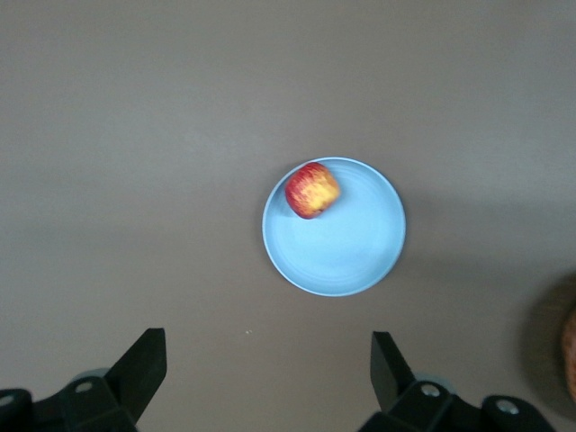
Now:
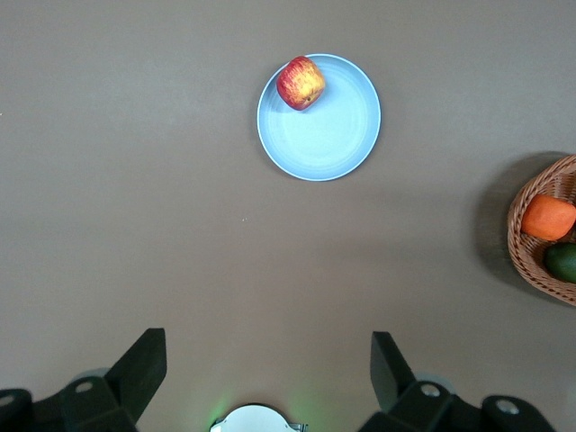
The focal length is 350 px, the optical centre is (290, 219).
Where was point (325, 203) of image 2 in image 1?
[341, 318]
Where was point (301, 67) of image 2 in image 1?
[312, 178]
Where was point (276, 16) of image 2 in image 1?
[286, 115]
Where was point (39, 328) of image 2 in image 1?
out of view
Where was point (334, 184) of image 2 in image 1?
[351, 297]
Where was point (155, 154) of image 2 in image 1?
[151, 259]
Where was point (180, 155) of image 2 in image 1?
[179, 261]
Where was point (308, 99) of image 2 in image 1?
[320, 210]
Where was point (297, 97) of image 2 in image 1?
[307, 210]
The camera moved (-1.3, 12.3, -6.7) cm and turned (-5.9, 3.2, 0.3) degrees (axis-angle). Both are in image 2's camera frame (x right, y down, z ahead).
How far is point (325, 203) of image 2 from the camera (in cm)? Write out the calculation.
Same point in image 1: (341, 318)
Lens distortion: small
Without the rotation = (341, 318) rotated by (5.9, -3.2, -0.3) degrees = (321, 279)
Shift in y = 279 − 203 = 76 px
Pixels from centre = 279 − 219 = 60 px
Depth = (focal length × move down − pixels from centre × move ahead) ÷ shift = (350 × 12.3 − 60 × (-6.7)) ÷ 76 = (4305 − (-402)) ÷ 76 = 4707 ÷ 76 = 61.9 cm
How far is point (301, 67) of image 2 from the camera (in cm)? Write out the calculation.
Same point in image 1: (312, 178)
Lens distortion: small
Without the rotation = (312, 178) rotated by (5.9, -3.2, -0.3) degrees = (292, 141)
Shift in y = 141 − 67 = 74 px
Pixels from centre = 141 − 219 = -78 px
Depth = (focal length × move down − pixels from centre × move ahead) ÷ shift = (350 × 12.3 − (-78) × (-6.7)) ÷ 74 = (4305 − 522.6) ÷ 74 = 3782.4 ÷ 74 = 51.1 cm
